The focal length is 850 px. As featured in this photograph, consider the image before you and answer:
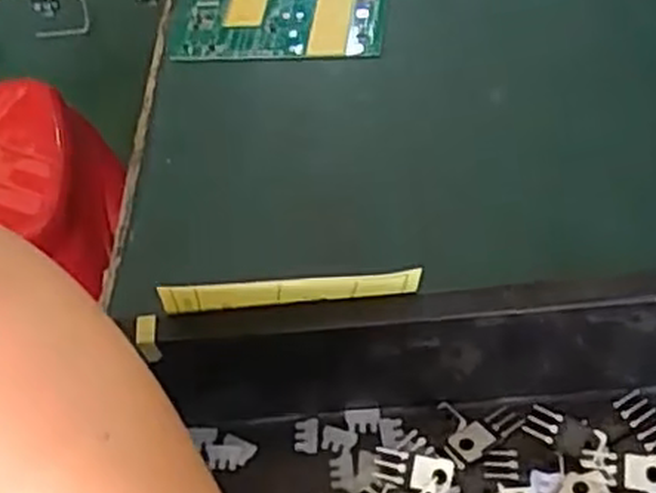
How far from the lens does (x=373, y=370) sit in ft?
1.342

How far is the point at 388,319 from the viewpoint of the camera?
0.350m

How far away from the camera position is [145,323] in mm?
371

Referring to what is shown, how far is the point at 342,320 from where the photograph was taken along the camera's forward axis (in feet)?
1.161

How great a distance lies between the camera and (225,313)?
1.200 feet

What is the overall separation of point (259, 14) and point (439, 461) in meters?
0.364

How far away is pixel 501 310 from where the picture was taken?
1.137 ft

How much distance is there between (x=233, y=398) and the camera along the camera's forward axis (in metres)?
0.414

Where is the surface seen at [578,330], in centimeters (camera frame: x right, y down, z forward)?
(11.8, 3.9, 39.9)

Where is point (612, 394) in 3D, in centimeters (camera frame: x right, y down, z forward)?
(12.9, 6.7, 38.4)

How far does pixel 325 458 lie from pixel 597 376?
13.0 cm

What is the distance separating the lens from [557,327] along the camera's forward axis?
402 millimetres

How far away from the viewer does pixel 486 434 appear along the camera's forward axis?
0.379 metres

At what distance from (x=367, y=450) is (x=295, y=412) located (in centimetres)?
4.1

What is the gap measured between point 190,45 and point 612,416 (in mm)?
382

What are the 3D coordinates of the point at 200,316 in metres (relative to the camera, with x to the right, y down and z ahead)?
(-0.055, 0.030, 0.369)

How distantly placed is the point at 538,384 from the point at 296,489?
0.392 feet

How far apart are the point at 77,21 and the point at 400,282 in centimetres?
163.5
